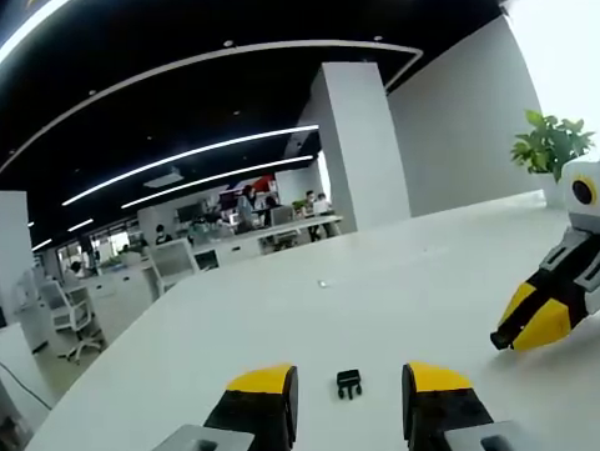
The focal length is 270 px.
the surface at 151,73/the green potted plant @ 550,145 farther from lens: surface at 151,73
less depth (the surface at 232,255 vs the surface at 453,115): surface at 232,255
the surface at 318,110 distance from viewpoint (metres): 3.28
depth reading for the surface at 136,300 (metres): 2.26
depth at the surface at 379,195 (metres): 2.98
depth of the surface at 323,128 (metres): 3.26
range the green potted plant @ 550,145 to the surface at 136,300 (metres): 3.23
